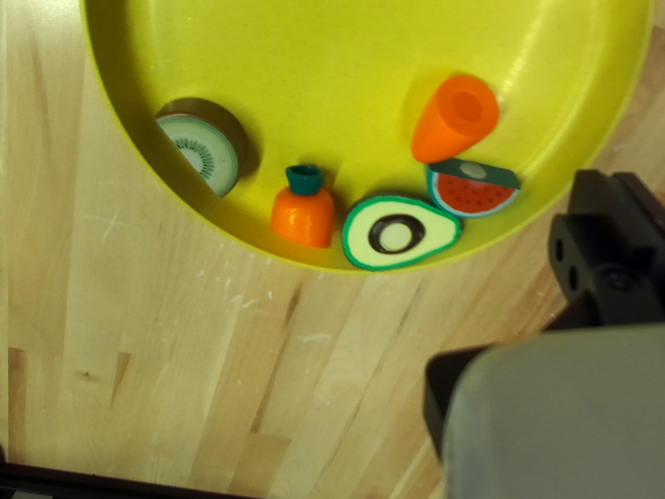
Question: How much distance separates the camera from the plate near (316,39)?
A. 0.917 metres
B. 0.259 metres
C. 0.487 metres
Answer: B.

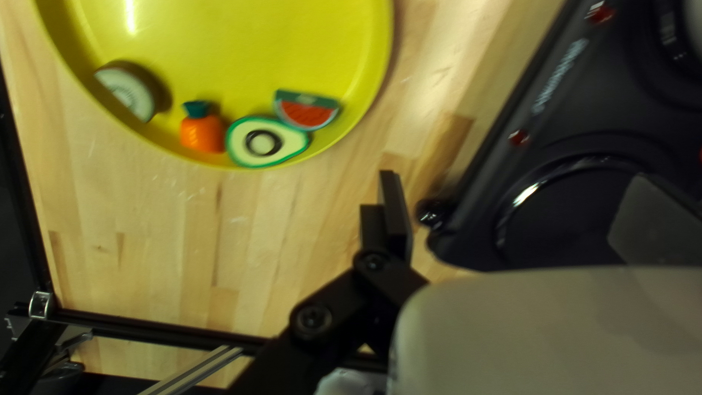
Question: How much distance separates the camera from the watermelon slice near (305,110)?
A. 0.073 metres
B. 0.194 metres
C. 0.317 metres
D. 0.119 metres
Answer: C.

